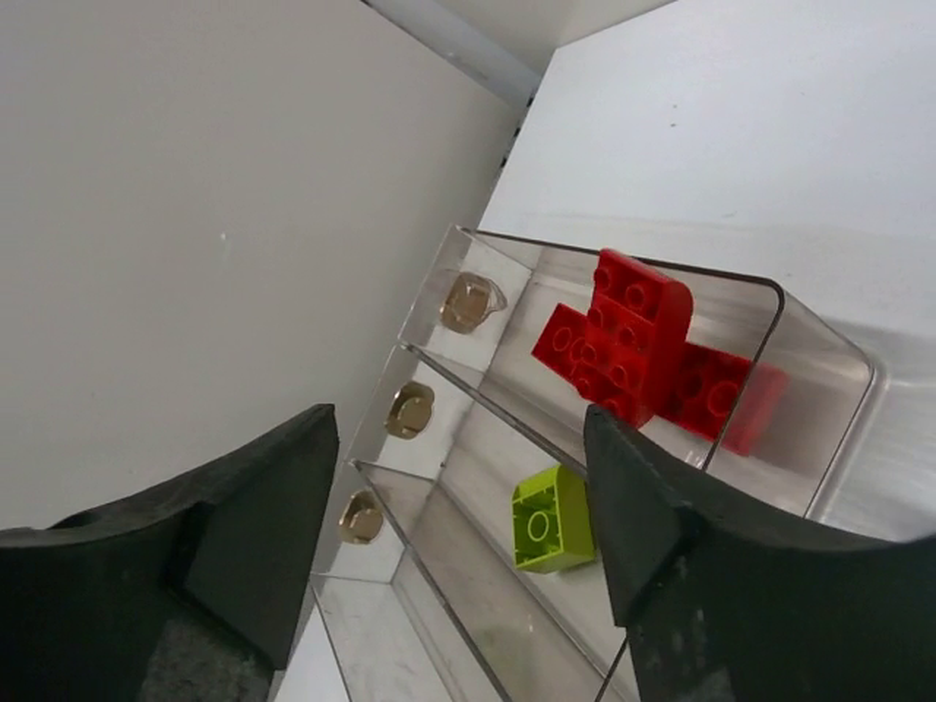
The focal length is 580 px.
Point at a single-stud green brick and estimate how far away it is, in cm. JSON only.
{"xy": [550, 500], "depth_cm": 26.3}
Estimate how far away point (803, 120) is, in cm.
24.9
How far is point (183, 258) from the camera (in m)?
0.432
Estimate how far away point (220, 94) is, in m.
0.423
